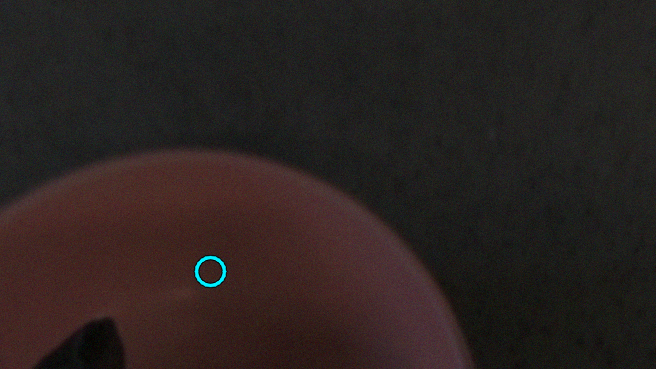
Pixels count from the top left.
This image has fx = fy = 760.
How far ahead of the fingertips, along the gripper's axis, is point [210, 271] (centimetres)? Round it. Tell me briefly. About 9 cm, forward only.
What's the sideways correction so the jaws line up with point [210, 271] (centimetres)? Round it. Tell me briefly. Probably 4 cm to the left.
